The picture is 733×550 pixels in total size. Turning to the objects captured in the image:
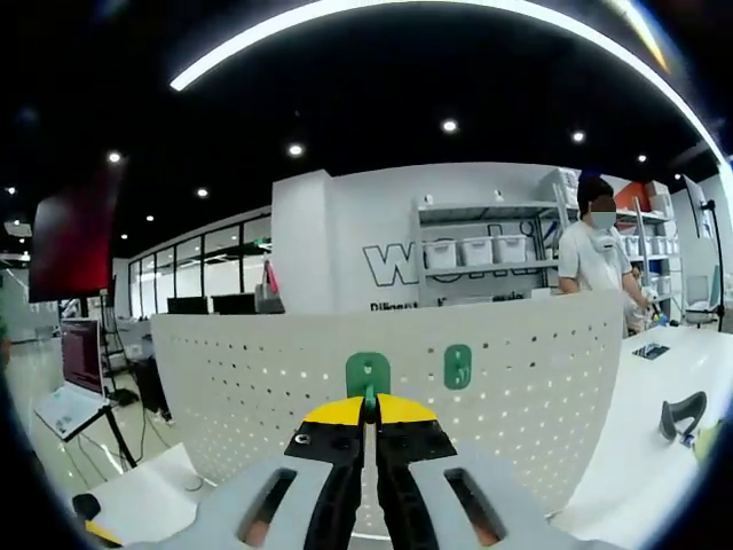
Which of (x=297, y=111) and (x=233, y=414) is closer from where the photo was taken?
(x=233, y=414)

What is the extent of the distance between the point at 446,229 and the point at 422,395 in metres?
2.529

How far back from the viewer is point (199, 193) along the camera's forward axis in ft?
9.007

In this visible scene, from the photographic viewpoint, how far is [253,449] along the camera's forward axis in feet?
0.835

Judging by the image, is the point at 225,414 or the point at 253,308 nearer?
the point at 225,414

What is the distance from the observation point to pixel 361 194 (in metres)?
2.760

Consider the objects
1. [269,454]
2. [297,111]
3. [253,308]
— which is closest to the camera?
[269,454]

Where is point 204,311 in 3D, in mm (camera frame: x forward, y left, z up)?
(2478, 2054, -343)

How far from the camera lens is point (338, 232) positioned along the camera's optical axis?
2.778 meters

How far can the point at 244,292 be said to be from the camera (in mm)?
3464

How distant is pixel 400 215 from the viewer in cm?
265.3

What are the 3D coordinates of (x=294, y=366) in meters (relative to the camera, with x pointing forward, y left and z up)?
(0.236, 0.080, -0.087)

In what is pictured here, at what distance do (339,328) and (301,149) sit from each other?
2.483m

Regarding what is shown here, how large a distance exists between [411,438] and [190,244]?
5.345m

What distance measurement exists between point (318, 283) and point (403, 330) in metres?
2.367

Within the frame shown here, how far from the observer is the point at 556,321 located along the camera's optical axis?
7.19 inches

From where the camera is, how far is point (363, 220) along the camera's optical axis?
8.954ft

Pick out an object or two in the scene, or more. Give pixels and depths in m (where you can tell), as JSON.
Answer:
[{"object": "person", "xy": [596, 246]}, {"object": "green hook", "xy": [458, 366], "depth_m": 0.203}]
